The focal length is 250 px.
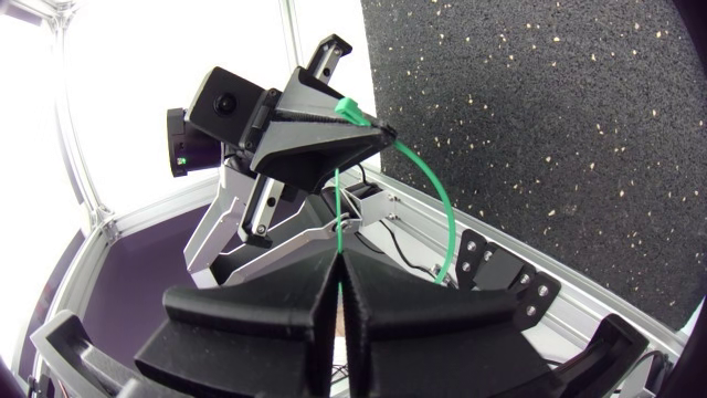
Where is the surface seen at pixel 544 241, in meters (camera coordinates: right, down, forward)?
(0.236, 0.064, 0.219)

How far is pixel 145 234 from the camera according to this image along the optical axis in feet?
4.935

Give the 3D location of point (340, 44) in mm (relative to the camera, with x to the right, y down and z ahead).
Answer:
(-2, -107, 168)

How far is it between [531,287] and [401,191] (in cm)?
26.5

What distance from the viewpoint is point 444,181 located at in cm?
35.2

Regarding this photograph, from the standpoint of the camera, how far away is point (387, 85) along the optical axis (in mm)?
387

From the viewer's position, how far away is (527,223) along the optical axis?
239 millimetres

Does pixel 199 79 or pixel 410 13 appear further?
pixel 199 79

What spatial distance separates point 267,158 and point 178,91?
0.658 m

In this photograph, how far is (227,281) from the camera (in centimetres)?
35.0

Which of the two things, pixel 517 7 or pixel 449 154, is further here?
pixel 449 154

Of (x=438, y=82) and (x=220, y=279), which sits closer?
(x=438, y=82)

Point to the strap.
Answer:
(336, 210)

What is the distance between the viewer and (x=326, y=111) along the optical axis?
0.379ft

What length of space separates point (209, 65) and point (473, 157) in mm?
697

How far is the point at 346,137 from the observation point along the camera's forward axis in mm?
103

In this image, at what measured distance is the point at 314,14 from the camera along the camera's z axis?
0.525 metres

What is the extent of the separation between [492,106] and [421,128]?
13.0 centimetres
